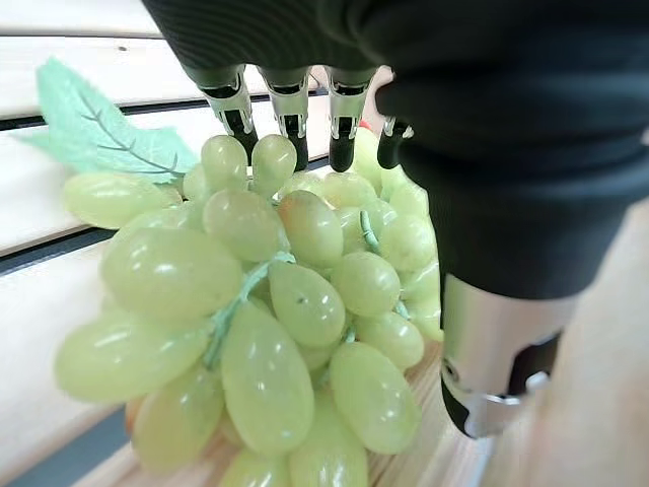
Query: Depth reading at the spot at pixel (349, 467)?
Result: around 98 mm
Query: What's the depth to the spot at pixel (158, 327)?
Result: around 93 mm
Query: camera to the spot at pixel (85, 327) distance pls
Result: around 91 mm
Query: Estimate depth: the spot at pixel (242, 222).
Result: around 103 mm
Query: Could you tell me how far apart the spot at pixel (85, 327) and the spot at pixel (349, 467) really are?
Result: around 88 mm
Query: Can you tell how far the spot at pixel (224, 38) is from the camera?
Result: around 72 mm
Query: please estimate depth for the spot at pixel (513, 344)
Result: around 69 mm
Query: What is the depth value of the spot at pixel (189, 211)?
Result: around 115 mm
